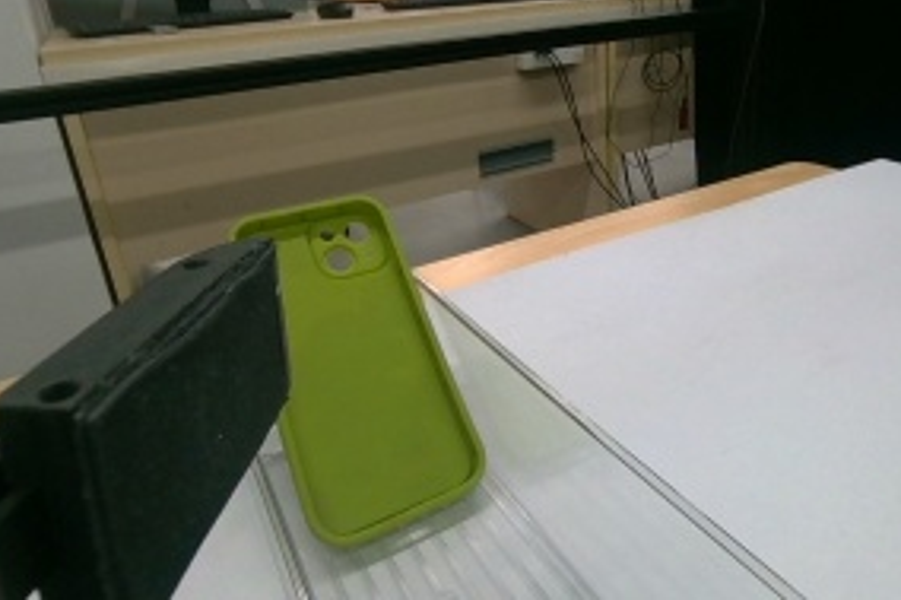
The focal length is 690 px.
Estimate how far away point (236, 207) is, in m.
1.420
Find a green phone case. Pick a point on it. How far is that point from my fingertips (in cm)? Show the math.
Where the fingertips would meet: pixel (597, 264), depth ≈ 11.4 cm
Green phone case: pixel (385, 449), depth ≈ 29.2 cm
Forward = object depth - fingertip depth = 29.2 - 11.4 = 17.8 cm
Right of the fingertips ≈ -7.5 cm
Down from the fingertips ≈ 9.0 cm
Total distance = √(forward² + right² + down²) = √(17.8² + (-7.5)² + 9.0²) = 21.3 cm
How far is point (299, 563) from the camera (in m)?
0.267
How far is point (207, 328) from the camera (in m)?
0.072
